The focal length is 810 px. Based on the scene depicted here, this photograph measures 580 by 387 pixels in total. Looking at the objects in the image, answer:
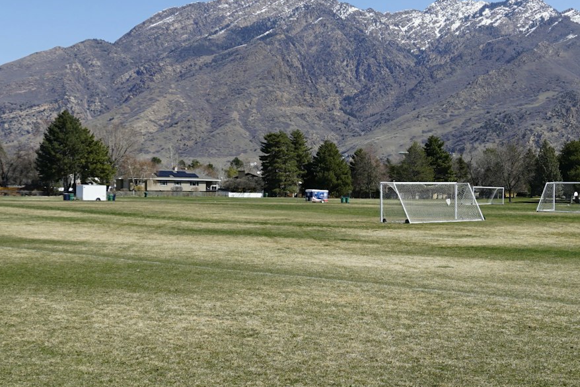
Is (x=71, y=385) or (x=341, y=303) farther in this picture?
(x=341, y=303)

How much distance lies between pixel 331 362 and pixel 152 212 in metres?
51.1

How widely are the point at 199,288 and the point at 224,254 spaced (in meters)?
7.82

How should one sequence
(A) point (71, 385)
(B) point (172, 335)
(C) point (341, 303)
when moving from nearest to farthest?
(A) point (71, 385)
(B) point (172, 335)
(C) point (341, 303)

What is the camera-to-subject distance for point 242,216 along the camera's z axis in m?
53.0

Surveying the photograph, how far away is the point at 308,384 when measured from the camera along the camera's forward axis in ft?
25.9

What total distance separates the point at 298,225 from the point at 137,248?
53.9ft

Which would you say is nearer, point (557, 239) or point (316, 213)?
point (557, 239)

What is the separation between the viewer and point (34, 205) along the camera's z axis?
74.4m

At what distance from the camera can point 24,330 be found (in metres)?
11.2

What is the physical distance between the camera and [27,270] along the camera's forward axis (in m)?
18.8

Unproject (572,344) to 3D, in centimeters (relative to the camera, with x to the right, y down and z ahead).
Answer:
(347, 187, 957)

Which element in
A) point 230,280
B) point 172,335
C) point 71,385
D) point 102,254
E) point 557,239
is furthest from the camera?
point 557,239

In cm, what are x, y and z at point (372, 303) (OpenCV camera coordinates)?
(137, 183, 1341)

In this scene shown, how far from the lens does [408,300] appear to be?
1367 centimetres

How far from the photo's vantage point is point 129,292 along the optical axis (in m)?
15.1

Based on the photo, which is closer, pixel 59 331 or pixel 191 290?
pixel 59 331

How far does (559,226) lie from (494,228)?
4.76m

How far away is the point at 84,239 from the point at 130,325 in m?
18.7

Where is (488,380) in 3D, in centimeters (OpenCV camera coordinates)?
(199, 188, 792)

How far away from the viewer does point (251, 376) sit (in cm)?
834

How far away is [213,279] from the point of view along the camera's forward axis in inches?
671

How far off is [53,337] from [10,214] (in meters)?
44.1
